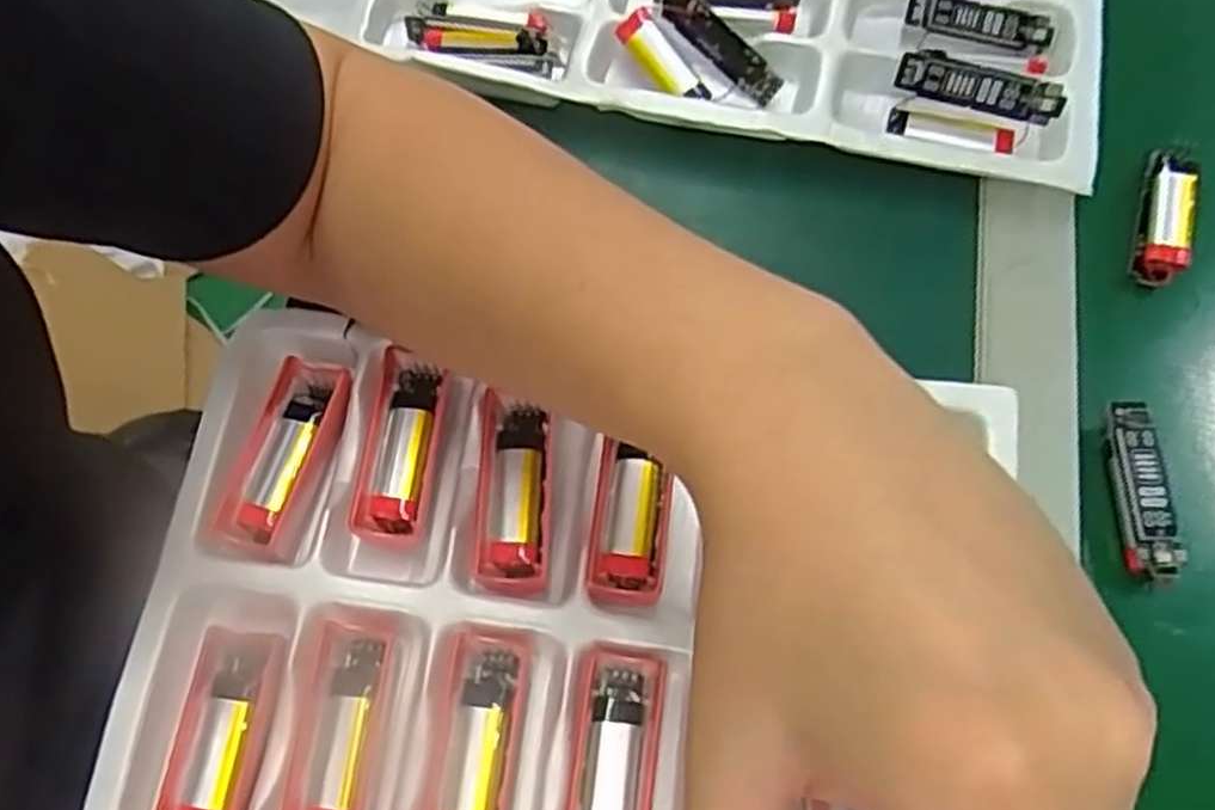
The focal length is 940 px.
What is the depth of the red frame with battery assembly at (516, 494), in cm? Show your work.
Edges: (517, 403), (508, 595)
Actual size ≈ 7.4 cm
Apparent size = √((517 - 508)² + (595 - 403)²) = 192 px
Depth = focal length × actual size / apparent size = 940 × 7.4 / 192 = 36.2 cm
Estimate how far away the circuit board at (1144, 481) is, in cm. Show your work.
Edges: (1119, 402), (1158, 582)
Actual size ≈ 7.2 cm
Apparent size = √((1158 - 1119)² + (582 - 402)²) = 184 px
Depth = focal length × actual size / apparent size = 940 × 7.2 / 184 = 36.8 cm
